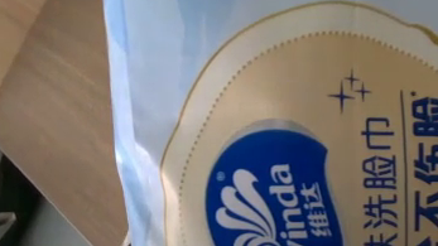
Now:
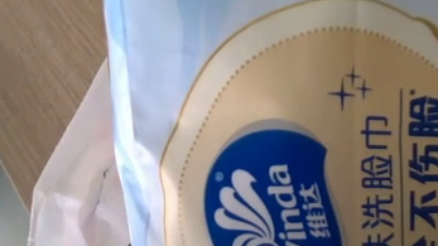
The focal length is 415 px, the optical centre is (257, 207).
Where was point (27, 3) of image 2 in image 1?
[97, 89]
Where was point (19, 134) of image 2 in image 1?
[113, 190]
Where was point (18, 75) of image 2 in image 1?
[102, 146]
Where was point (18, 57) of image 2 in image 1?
[99, 132]
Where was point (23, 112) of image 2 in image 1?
[112, 173]
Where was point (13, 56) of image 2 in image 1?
[95, 132]
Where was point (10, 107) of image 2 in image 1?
[102, 171]
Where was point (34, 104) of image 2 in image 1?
hidden
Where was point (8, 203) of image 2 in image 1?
out of view
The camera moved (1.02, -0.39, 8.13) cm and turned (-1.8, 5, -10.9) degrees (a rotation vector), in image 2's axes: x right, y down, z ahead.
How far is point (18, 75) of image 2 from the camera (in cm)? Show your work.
Same point in image 1: (102, 146)
Lens distortion: small
Without the rotation = (102, 146) rotated by (1.8, -5, 10.9) degrees = (75, 97)
Shift in x = 75 - 18 = 57 px
Pixels from centre = 75 - 257 = -182 px
Depth = (focal length · move right - pixels from centre · move ahead) / shift = (415 · 1.02 - (-182) · 8.13) / 57 = (423.3 - (-1479.66)) / 57 = 1902.96 / 57 = 33.4 cm
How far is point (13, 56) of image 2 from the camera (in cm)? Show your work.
Same point in image 1: (95, 132)
Lens distortion: small
Without the rotation = (95, 132) rotated by (1.8, -5, 10.9) degrees = (70, 81)
Shift in x = 70 - 13 = 57 px
Pixels from centre = 70 - 257 = -187 px
Depth = (focal length · move right - pixels from centre · move ahead) / shift = (415 · 1.02 - (-187) · 8.13) / 57 = (423.3 - (-1520.31)) / 57 = 1943.61 / 57 = 34.1 cm
